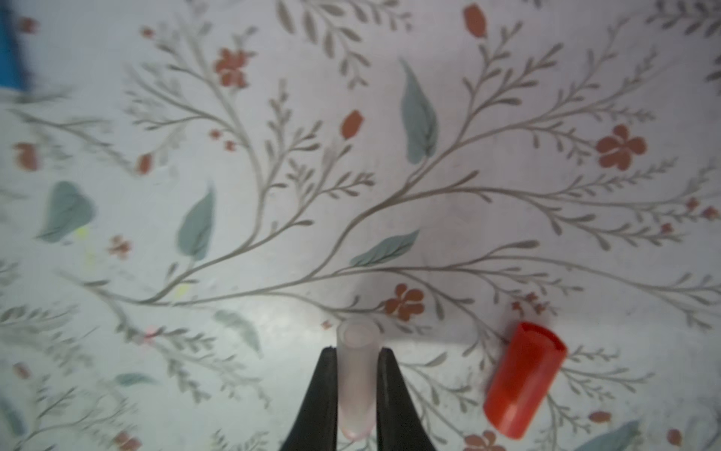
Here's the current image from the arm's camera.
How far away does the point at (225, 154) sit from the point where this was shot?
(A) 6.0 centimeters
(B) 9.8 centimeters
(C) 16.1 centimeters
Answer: (B)
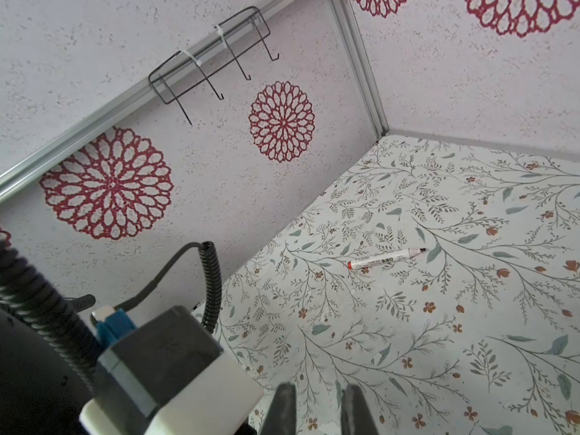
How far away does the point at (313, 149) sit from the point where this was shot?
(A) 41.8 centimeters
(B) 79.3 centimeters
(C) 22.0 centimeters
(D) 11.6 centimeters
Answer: (B)
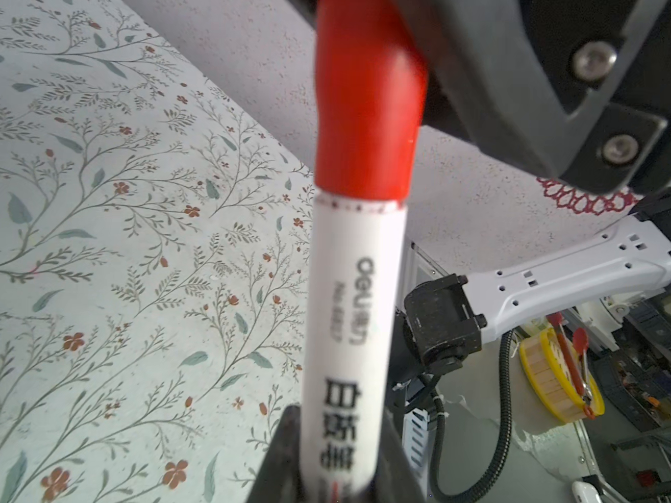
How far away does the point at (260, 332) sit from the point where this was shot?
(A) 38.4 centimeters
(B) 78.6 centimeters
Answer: (A)
